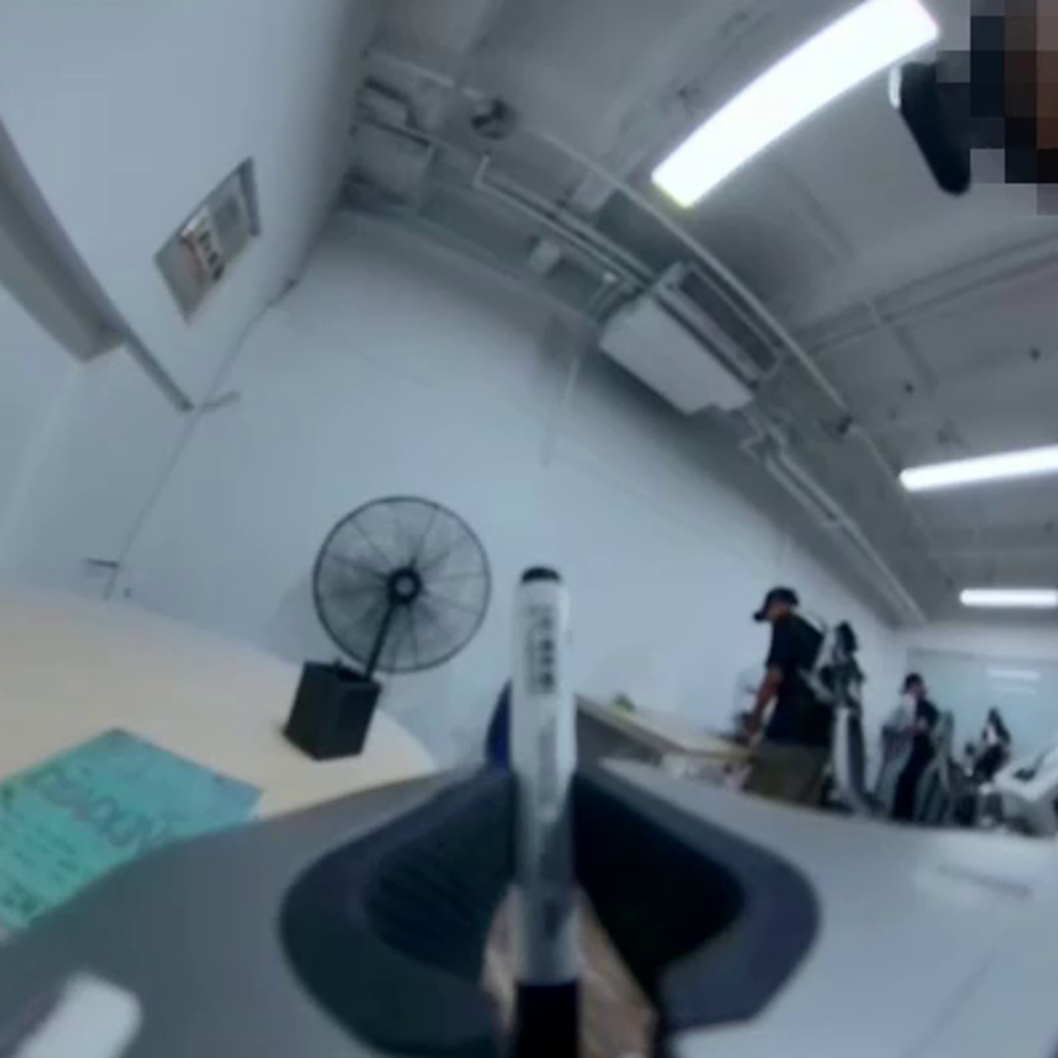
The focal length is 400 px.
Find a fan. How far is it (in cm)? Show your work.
Location: (402, 583)
Edges: (321, 620), (463, 645)
Size in the image = sqrt((463 - 321)**2 + (645 - 620)**2) = 144 px
Physical size ~ 62.4 cm
Depth = focal length * physical size / size in the image = 400 * 62.4 / 144 = 173.3 cm
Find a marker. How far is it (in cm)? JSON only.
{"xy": [543, 687], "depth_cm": 11.0}
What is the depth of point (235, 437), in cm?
160.3
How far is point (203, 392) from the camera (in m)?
1.45
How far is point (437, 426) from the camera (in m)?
2.08
